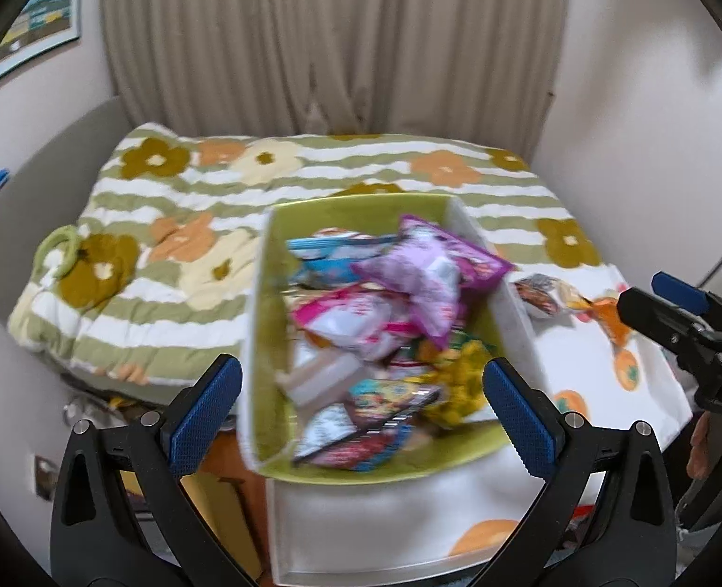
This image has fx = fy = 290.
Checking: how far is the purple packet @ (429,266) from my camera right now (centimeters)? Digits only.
24.9

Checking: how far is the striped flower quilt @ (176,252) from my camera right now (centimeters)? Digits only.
67.1

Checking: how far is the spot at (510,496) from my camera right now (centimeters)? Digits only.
24.3

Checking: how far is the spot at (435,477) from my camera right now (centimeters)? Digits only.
26.5

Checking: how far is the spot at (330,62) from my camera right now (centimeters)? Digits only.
89.3

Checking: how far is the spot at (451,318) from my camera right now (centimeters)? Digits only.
24.5

